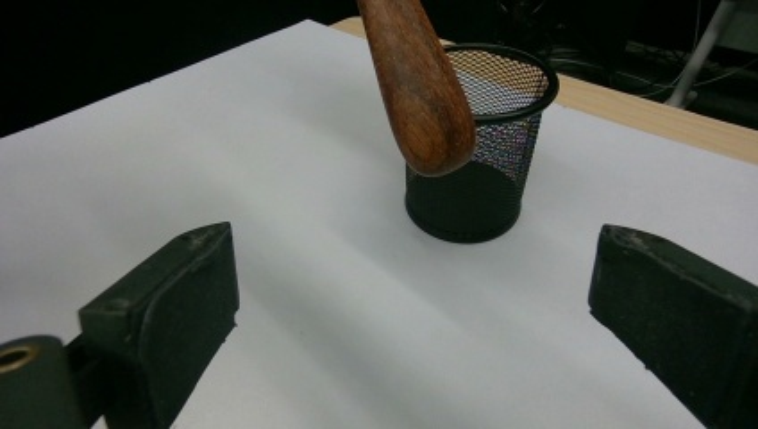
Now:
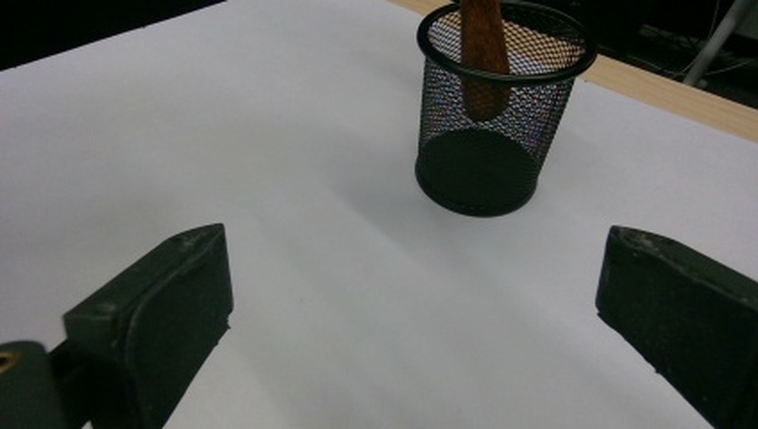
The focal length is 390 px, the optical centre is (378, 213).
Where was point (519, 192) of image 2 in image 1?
[504, 216]
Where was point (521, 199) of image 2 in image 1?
[506, 223]
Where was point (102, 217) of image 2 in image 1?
[114, 264]
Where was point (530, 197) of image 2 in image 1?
[515, 221]
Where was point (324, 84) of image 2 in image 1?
[317, 125]
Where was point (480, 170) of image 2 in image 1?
[463, 200]
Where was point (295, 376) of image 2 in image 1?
[298, 406]
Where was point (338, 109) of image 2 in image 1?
[332, 148]
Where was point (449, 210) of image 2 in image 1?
[438, 238]
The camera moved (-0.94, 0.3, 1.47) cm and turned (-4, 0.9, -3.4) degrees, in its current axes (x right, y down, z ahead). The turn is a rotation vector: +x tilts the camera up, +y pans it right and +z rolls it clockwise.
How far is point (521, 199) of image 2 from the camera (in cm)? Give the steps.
Match in image 1: (506, 223)
Lens distortion: small
Without the rotation = (506, 223) rotated by (4, -0.9, 3.4) degrees = (499, 203)
Shift in x = 499 - 521 = -22 px
Pixels from centre = 499 - 378 = 121 px
Depth = (focal length * move right - pixels from centre * move ahead) / shift = (390 * (-0.94) - 121 * 1.47) / (-22) = (-366.6 - 177.87) / (-22) = -544.47 / (-22) = 24.7 cm
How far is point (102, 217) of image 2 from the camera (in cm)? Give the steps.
Match in image 1: (114, 264)
Lens distortion: small
Without the rotation = (114, 264) rotated by (4, -0.9, 3.4) degrees = (105, 221)
Shift in y = 221 - 217 = 4 px, too small to triangulate
Depth ~ 25.2 cm
